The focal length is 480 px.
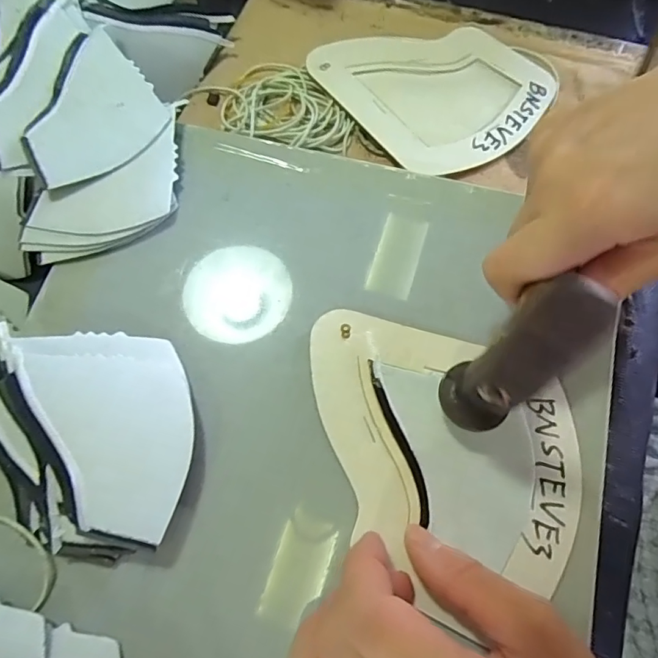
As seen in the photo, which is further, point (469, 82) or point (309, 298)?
point (469, 82)

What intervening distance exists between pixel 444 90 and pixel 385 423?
223 mm

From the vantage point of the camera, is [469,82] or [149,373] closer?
[149,373]

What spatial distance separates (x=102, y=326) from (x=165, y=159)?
0.098 meters

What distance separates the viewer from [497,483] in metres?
0.210

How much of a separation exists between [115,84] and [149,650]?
0.281 meters

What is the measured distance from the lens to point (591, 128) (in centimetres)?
18.3

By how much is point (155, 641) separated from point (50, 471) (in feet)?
0.272

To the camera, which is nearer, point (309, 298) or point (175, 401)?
point (175, 401)

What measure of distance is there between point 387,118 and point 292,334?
15.7 cm

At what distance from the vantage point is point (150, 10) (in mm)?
298

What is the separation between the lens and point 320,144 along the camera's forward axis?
297 millimetres

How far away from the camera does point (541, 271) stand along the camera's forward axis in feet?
0.601

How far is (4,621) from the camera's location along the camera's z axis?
191mm

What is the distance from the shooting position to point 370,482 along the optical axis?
0.213 m

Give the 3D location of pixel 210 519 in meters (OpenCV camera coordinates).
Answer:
(-0.052, 0.085, 0.211)

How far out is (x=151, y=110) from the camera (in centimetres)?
26.6

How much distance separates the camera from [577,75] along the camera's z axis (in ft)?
1.032

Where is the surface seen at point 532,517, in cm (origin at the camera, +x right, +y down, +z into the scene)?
(8.8, 8.1, 20.6)

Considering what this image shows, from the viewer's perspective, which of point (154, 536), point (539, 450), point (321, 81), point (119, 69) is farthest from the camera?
point (321, 81)

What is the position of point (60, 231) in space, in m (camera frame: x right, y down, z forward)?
(-0.141, -0.051, 0.250)

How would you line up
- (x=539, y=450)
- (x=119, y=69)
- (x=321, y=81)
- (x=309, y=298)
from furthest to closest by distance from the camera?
(x=321, y=81), (x=119, y=69), (x=309, y=298), (x=539, y=450)

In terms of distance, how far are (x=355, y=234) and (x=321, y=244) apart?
1.9 cm
